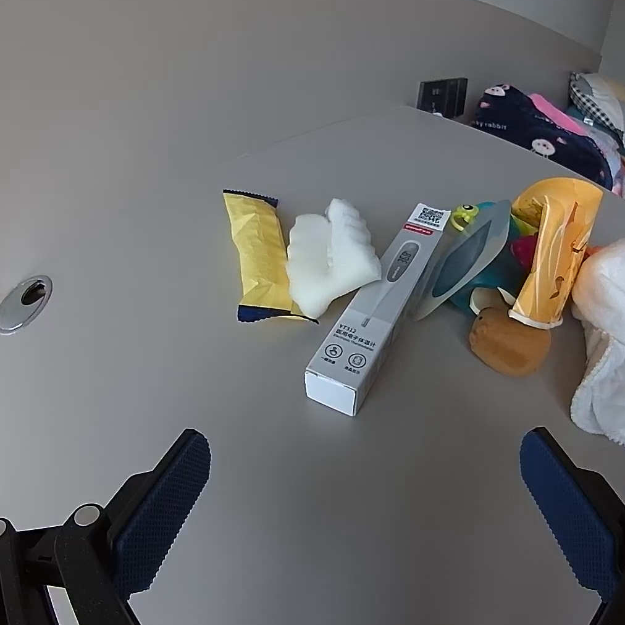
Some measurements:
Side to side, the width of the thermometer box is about 2.9 cm.
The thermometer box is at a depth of 17.2 cm.
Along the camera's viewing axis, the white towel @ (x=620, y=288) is 17.5 cm out.
